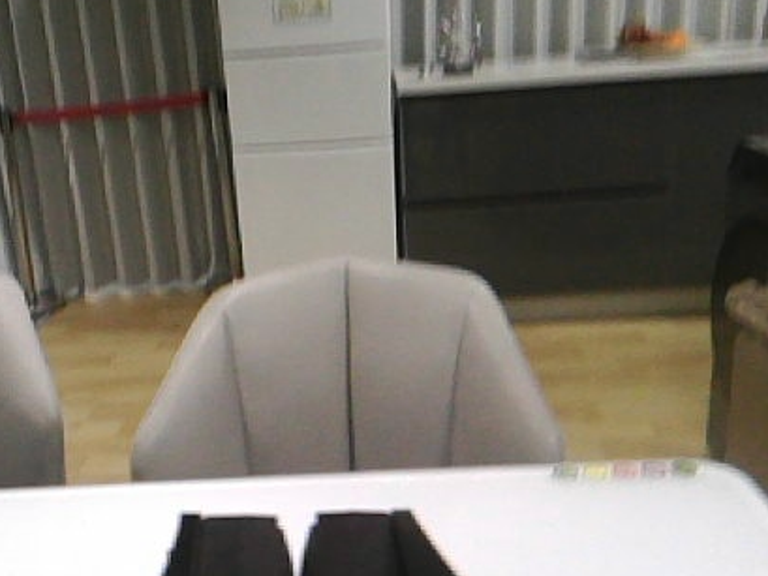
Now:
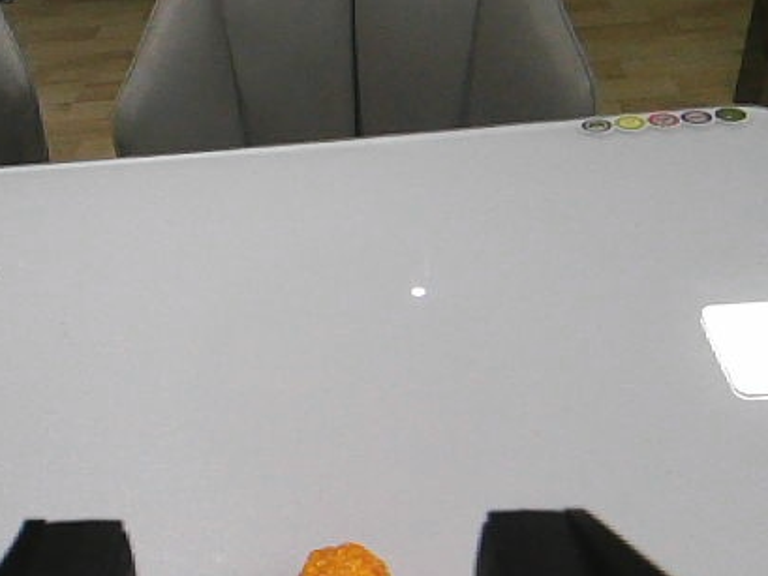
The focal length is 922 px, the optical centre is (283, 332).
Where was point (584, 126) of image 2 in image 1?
[556, 473]
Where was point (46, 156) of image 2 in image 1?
[63, 478]
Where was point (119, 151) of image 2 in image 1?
[133, 475]
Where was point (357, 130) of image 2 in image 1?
[351, 465]
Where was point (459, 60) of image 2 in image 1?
[441, 409]
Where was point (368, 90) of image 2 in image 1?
[361, 431]
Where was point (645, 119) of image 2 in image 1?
[609, 468]
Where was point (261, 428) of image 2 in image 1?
out of view
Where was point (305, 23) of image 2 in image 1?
[306, 372]
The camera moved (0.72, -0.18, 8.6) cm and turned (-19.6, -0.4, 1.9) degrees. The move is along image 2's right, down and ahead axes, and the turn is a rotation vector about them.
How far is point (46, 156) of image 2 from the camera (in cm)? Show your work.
Same point in image 1: (63, 478)
Lens distortion: small
Without the rotation = (63, 478) rotated by (19.6, 0.4, -1.9) degrees = (69, 167)
Shift in x = 69 - 46 = 23 px
Pixels from centre = 69 - 283 = -214 px
Depth = (focal length × move right - pixels from centre × move ahead) / shift = (922 × 0.72 - (-214) × 8.6) / 23 = (663.84 - (-1840.4)) / 23 = 2504.24 / 23 = 108.9 cm
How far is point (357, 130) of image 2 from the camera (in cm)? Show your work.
Same point in image 1: (351, 465)
Lens distortion: small
Without the rotation = (351, 465) rotated by (19.6, 0.4, -1.9) degrees = (357, 144)
Shift in y = 144 - 130 = 14 px
Pixels from centre = 144 - 332 = -188 px
Depth = (focal length × move down - pixels from centre × move ahead) / shift = (922 × (-0.18) - (-188) × 8.6) / 14 = (-165.96 - (-1616.8)) / 14 = 1450.84 / 14 = 103.6 cm
